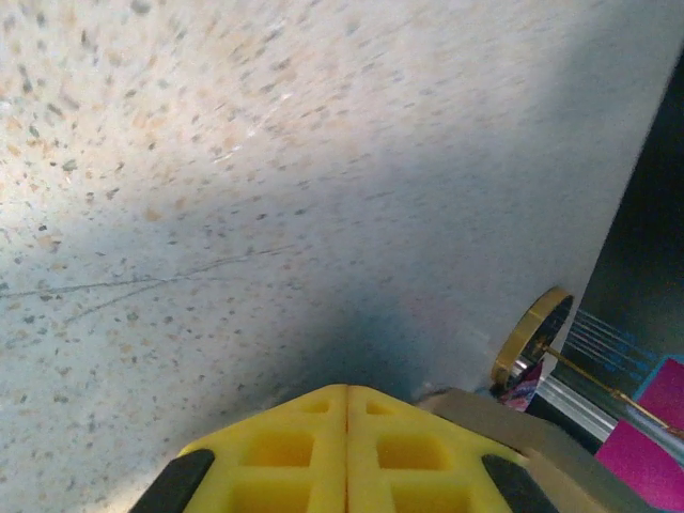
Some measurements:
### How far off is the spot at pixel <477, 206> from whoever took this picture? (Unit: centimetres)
28

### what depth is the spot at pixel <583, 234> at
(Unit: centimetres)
50

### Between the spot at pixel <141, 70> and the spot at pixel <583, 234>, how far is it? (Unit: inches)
21

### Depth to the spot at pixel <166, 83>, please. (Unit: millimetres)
118

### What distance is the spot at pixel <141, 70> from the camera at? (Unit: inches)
4

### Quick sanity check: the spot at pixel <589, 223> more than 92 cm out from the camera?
No

